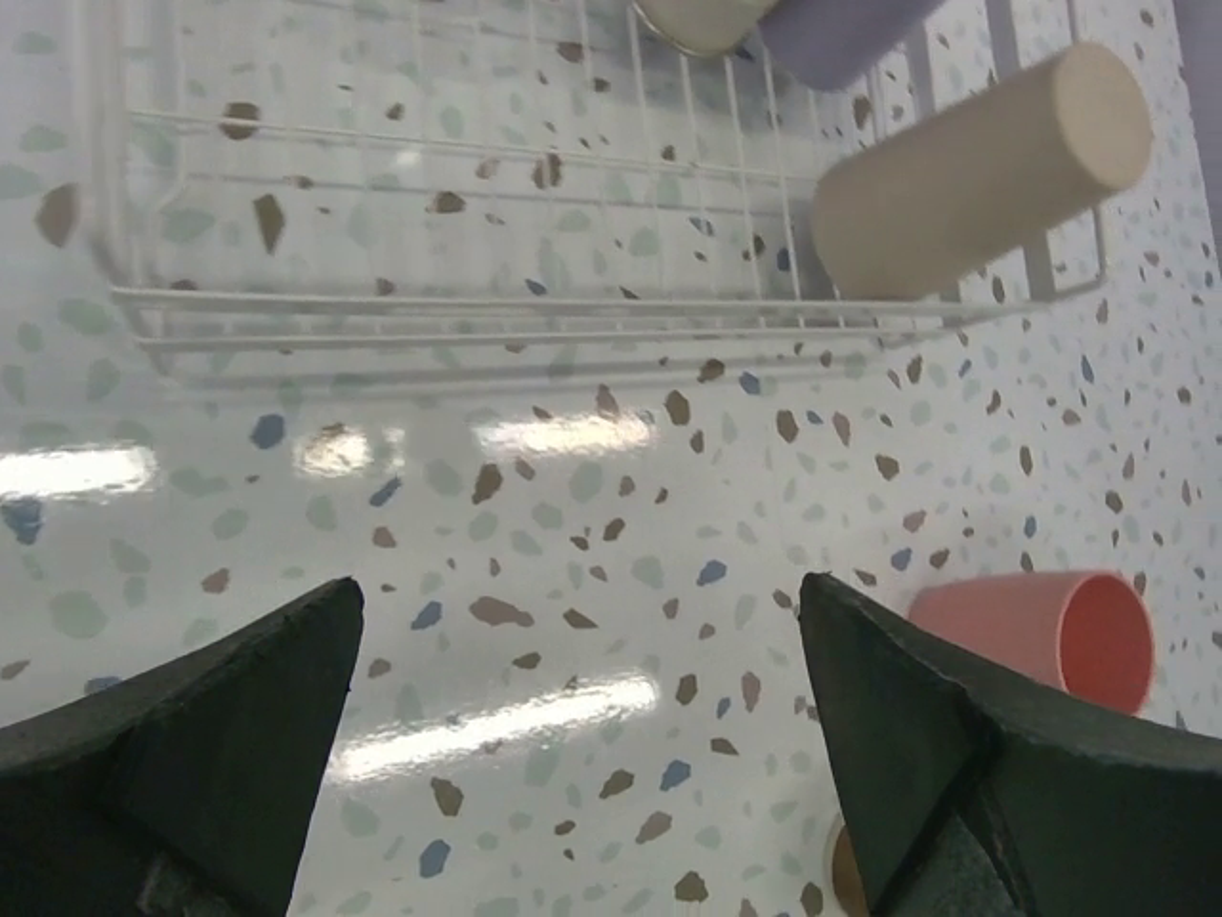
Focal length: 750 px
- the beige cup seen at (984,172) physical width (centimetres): 6.9
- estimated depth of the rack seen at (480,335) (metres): 0.349
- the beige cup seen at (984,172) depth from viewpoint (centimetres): 31.1
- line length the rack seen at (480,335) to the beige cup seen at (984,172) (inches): 9.1
